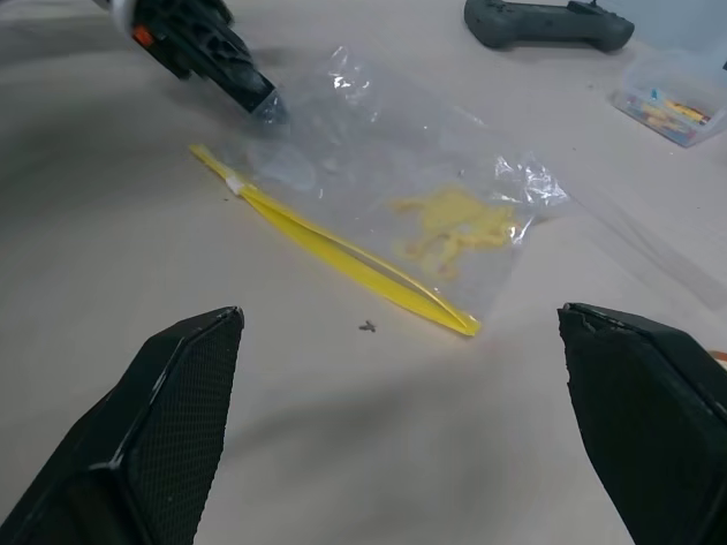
Less than 5.7 cm between the lens and point (190, 485)? no
What's the straight distance from point (202, 472) over to point (364, 289)? No need to be exact. ~18 cm
Along the optical axis, what's the offset from point (202, 472) to point (255, 96)? No need to be exact. ~23 cm
Along the viewing direction, how far away is point (364, 289)? No need to be exact. ~25 cm
please estimate depth for point (698, 240)
No need to be exact. ~35 cm
Give the depth of point (722, 231) relative to the camera. No need to be exact. ~36 cm
Report the depth value at point (652, 365). No need to be exact. ~7 cm
Distance, point (255, 96) to point (698, 240)? No need to be exact. ~35 cm
